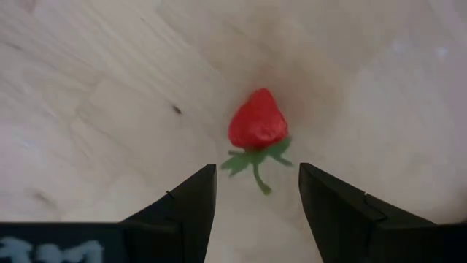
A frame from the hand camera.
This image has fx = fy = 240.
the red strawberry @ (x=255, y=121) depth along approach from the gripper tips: 2 centimetres
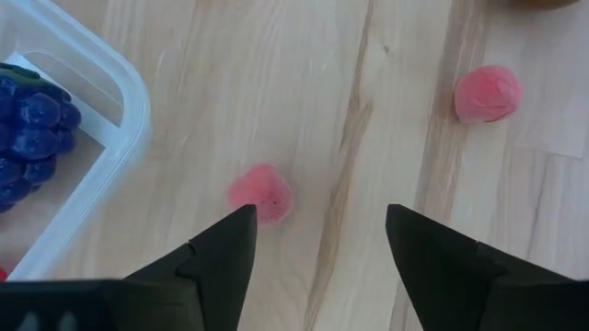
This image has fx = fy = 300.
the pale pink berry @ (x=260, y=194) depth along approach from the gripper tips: 4 centimetres
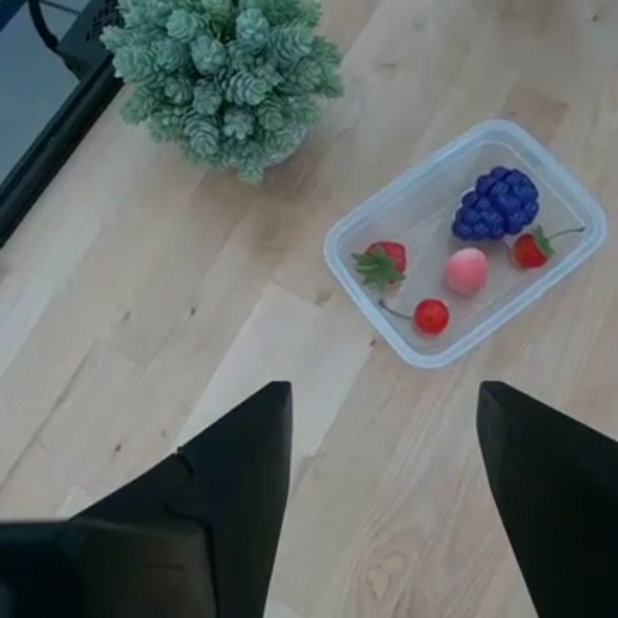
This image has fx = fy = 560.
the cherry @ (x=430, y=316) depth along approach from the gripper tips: 27 centimetres
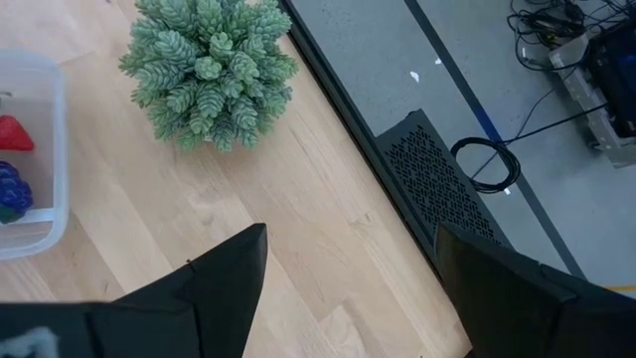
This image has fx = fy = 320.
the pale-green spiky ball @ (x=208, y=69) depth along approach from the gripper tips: 16 centimetres
